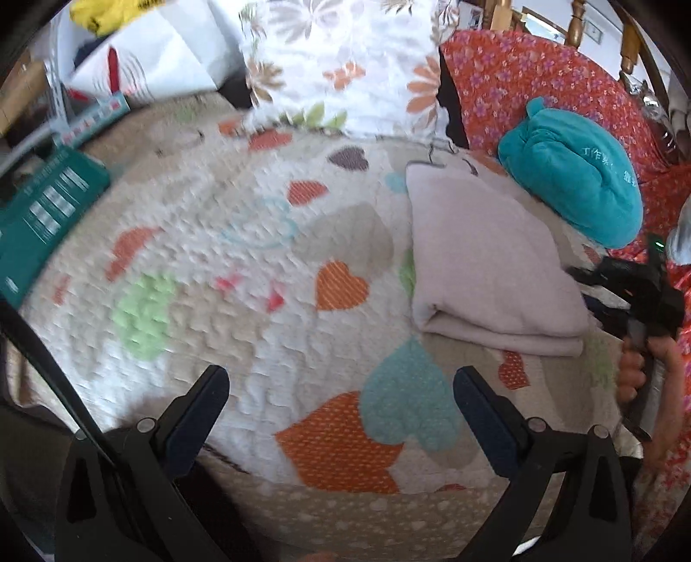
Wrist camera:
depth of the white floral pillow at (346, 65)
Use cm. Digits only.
37.6
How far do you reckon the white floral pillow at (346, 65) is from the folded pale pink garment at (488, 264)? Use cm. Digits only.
45.1
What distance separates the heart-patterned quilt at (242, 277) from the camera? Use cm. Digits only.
25.4
